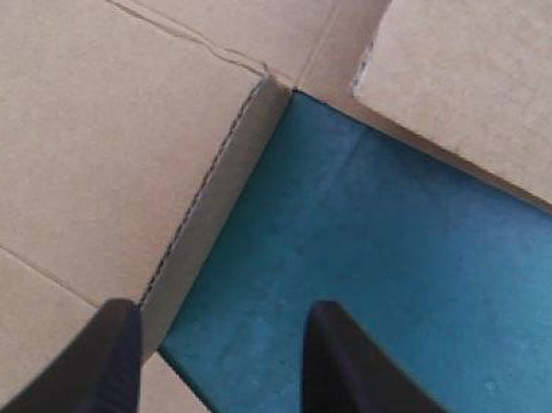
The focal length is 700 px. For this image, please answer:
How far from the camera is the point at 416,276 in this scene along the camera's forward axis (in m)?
0.235

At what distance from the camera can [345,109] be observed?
23.5cm

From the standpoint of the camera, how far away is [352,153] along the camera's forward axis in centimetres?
23.6

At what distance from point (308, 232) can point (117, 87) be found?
84 mm

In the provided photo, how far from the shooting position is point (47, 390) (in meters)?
0.087

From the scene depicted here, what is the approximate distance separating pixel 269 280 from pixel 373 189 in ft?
0.153

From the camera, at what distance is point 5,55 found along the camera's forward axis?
0.252 meters

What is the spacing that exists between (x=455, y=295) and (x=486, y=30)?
3.78 inches

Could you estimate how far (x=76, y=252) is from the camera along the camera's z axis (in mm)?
250

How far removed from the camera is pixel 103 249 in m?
0.249

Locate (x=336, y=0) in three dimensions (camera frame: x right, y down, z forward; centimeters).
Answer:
(2.0, -6.8, 23.3)

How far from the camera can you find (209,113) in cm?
24.1

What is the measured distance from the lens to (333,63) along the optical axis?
9.23 inches

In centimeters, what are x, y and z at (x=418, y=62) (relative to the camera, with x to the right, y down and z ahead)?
(3.2, -3.3, 16.3)

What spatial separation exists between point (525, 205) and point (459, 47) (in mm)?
81

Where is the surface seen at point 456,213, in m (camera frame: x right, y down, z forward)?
(0.057, 0.002, 0.232)

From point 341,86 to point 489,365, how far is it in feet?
0.327

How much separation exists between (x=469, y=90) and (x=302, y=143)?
7.9 cm
